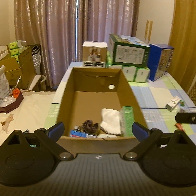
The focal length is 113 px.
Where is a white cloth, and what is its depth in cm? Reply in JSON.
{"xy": [111, 120], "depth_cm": 36.7}
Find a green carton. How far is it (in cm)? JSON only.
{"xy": [127, 119], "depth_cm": 31.9}
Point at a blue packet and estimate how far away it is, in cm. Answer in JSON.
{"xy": [79, 134], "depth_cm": 31.3}
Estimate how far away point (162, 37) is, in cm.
77.5
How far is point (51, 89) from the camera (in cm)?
174.7
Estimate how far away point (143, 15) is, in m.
1.041
